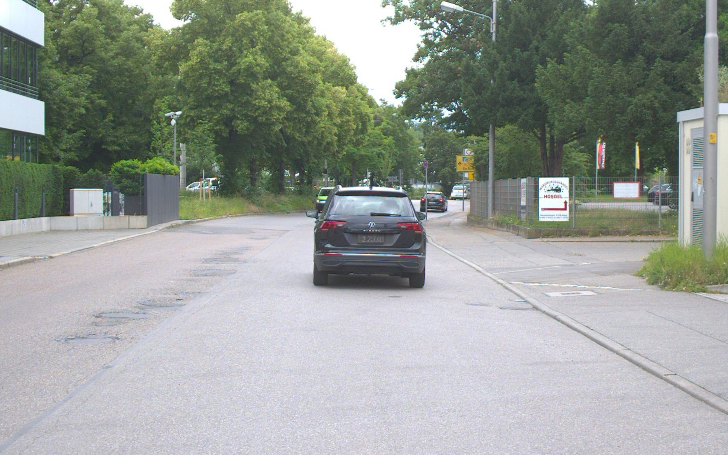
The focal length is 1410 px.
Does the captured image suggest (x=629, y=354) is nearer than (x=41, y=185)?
Yes

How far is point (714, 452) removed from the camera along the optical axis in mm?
8681

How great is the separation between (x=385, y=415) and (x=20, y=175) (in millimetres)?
33558

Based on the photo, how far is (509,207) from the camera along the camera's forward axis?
51308 mm

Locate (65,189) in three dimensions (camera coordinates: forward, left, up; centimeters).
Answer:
(4788, 1011, 126)

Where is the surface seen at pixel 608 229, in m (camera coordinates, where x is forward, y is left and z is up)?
(40.34, -6.97, -0.07)

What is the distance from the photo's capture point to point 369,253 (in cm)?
2159

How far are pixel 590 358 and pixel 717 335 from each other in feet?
6.20

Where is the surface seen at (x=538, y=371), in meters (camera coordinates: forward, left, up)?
(12.58, -1.55, -1.27)

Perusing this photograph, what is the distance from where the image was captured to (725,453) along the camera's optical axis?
866 centimetres

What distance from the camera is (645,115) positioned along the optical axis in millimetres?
40614

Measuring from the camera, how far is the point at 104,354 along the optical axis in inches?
511

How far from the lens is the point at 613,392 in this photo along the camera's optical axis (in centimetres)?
1136

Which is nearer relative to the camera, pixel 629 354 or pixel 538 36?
pixel 629 354

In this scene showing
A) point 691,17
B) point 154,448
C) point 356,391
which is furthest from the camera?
point 691,17

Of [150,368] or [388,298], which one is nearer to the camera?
[150,368]

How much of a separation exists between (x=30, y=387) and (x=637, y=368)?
554 cm

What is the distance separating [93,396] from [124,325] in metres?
5.33

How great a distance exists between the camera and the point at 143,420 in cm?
942

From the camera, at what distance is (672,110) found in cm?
4070

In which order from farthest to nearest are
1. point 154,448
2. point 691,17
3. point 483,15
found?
point 483,15, point 691,17, point 154,448

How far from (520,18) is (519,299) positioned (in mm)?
32696

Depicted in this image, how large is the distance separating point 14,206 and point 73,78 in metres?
28.1
